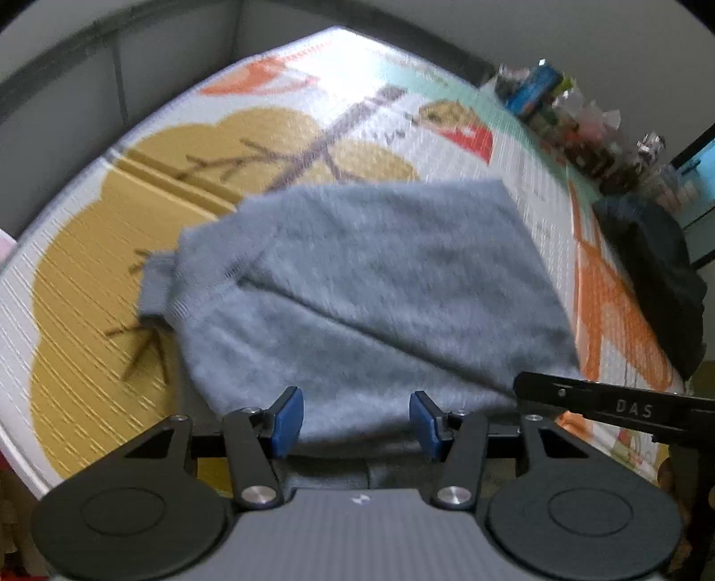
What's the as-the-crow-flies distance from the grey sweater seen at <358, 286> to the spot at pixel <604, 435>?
The distance is about 35.0 centimetres.

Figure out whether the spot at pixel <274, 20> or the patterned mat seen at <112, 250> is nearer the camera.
That's the patterned mat seen at <112, 250>.

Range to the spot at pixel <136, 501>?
Its depth is about 4.7 centimetres.

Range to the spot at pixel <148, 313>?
18.3 centimetres or so.

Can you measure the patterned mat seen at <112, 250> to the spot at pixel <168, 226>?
My estimate is 5.4 centimetres.

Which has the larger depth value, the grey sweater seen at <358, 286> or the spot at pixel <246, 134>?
Probably the spot at pixel <246, 134>.

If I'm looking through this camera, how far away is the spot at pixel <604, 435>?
About 30.5 centimetres from the camera.

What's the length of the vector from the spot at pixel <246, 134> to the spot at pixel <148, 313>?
Straight line: 23.0 centimetres.

